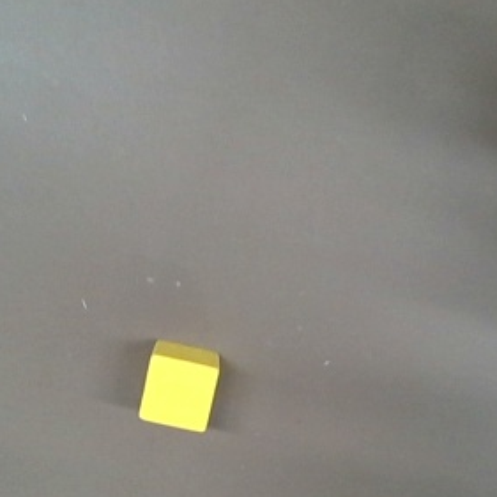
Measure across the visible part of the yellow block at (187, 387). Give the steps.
Real size ~ 5.0 cm
Edge pixels: (145, 378), (215, 393)
Apparent size = sqrt((215 - 145)**2 + (393 - 378)**2) = 72 px
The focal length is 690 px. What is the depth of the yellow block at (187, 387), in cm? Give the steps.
Depth = focal length * real size / apparent size = 690 * 5.0 / 72 = 47.9 cm
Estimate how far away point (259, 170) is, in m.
0.506
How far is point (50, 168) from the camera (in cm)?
50.5
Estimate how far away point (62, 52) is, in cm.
48.9
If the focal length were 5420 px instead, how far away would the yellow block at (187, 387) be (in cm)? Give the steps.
Depth = focal length * real size / apparent size = 5420 * 5.0 / 72 = 376.4 cm
